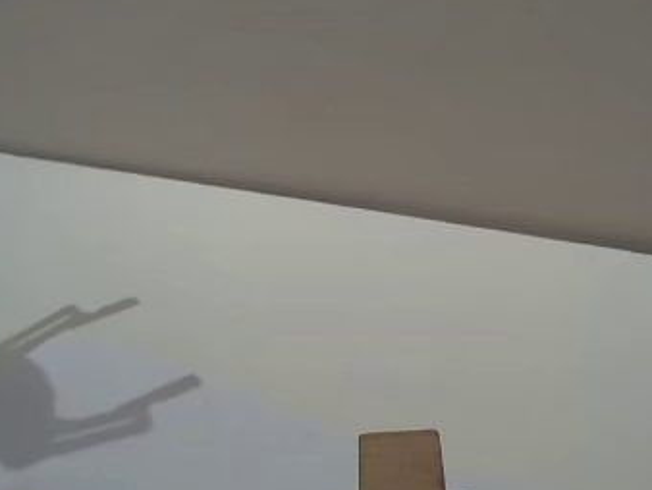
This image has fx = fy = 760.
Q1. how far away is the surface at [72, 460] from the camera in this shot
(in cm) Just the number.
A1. 30.7

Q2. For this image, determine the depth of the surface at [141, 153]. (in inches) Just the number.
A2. 22.1

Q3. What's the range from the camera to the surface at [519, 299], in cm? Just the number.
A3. 37.0

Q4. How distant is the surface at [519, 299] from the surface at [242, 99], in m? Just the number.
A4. 0.223

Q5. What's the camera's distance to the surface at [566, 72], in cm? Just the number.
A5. 37.5

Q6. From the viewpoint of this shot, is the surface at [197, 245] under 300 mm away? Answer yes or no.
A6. No.

